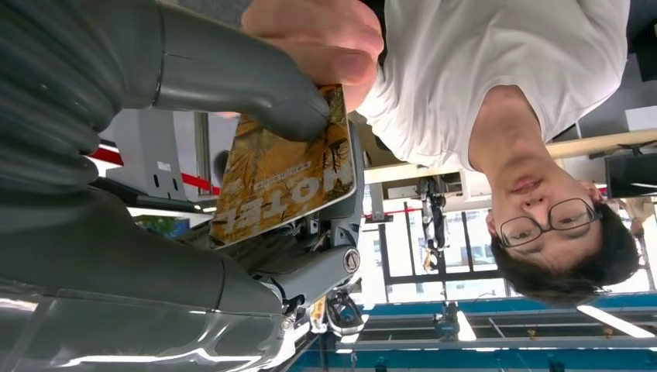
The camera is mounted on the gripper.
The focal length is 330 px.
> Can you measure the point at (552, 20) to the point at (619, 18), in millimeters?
~110 millimetres.
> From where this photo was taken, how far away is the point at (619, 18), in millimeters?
~580 millimetres.
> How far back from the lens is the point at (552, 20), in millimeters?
~589 millimetres.
